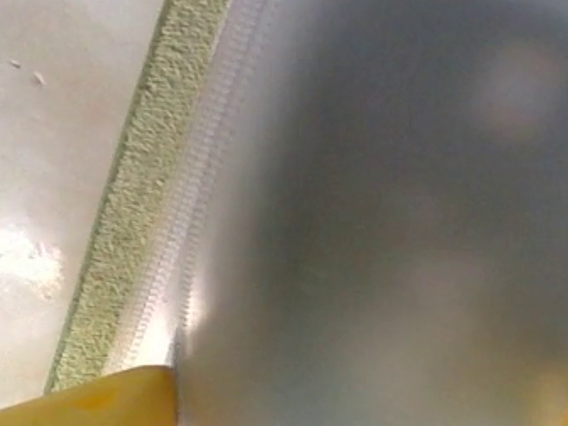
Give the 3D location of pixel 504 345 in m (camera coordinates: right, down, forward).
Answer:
(0.028, 0.017, 0.084)

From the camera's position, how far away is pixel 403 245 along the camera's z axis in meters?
0.082

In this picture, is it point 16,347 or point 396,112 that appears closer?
point 396,112

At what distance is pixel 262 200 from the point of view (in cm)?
8.3

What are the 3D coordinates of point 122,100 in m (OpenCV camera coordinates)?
(-0.021, -0.015, 0.090)

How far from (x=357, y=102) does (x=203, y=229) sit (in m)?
0.026

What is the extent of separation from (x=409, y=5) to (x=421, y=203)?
24 millimetres

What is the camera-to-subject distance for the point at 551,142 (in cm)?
7.8

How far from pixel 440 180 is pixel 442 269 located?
1.1 centimetres

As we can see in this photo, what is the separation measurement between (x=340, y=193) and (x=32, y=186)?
0.043 m

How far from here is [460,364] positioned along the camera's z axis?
0.280 feet

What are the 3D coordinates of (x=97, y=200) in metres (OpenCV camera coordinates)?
(-0.025, -0.002, 0.094)

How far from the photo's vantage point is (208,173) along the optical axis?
8.6cm

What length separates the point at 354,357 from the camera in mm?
86

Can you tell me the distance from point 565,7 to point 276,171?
0.040m

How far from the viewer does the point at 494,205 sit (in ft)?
0.263

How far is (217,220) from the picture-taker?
0.282ft

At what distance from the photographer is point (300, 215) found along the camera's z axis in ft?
0.271

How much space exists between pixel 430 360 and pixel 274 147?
0.034 meters
